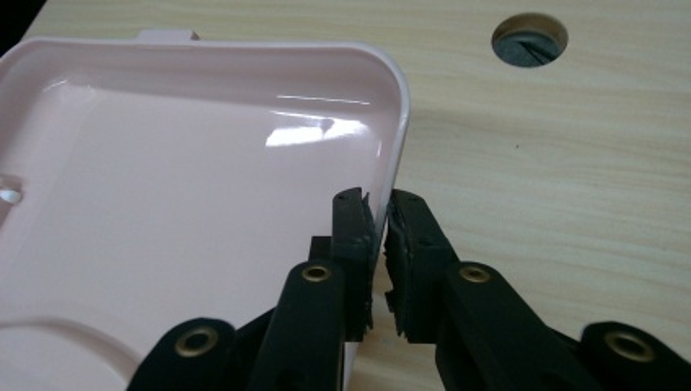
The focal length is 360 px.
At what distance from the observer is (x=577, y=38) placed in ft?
0.796

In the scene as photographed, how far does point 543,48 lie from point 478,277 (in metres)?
0.250

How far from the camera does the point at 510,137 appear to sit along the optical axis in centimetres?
23.0

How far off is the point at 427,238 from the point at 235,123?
0.127 metres

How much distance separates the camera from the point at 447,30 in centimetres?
27.2

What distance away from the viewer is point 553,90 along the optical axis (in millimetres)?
234

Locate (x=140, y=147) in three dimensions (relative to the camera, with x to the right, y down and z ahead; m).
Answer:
(-0.105, -0.024, 0.181)

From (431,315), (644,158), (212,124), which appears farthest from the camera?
(644,158)

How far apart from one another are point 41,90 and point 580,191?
1.024 feet

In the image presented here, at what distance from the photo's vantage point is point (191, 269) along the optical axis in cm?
15.4

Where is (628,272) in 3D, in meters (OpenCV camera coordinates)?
(0.152, 0.042, 0.188)

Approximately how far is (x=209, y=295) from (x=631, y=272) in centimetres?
21.3

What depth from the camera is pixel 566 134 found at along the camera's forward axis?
22.2cm

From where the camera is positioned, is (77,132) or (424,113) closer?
(77,132)

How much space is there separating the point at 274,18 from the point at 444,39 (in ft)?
0.510

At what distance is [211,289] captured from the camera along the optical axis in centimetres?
14.7

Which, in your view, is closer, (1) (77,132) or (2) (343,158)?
(2) (343,158)

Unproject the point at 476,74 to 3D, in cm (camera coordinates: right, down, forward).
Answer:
(9.4, -8.6, 25.2)

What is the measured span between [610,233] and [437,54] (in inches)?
6.51

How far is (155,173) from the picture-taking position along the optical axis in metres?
0.175

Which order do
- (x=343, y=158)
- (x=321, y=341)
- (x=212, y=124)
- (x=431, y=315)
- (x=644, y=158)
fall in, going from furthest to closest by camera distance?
1. (x=644, y=158)
2. (x=212, y=124)
3. (x=343, y=158)
4. (x=431, y=315)
5. (x=321, y=341)

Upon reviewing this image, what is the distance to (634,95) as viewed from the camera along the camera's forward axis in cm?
22.0

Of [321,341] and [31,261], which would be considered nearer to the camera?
[321,341]
